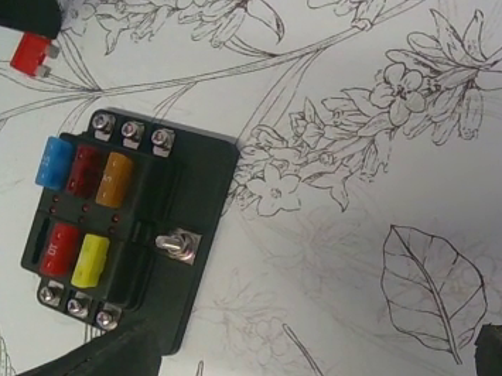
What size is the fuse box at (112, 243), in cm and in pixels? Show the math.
Physical size: about 8.5 cm
Endpoints: (88, 324), (151, 120)
Size in the image = sqrt((151 - 88)^2 + (324 - 120)^2) = 214 px
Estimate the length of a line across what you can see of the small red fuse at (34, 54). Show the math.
Physical size: about 1.8 cm
Endpoints: (26, 74), (43, 37)
Size in the image = sqrt((43 - 26)^2 + (74 - 37)^2) = 41 px
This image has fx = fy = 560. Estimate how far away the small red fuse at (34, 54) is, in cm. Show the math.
Depth = focal length * physical size / size in the image = 560 * 1.8 / 41 = 24.6 cm
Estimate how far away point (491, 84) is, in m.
0.185
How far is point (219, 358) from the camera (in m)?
0.209
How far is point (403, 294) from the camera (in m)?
0.189
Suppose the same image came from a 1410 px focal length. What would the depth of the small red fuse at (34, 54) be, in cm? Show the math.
Depth = focal length * physical size / size in the image = 1410 * 1.8 / 41 = 61.9 cm
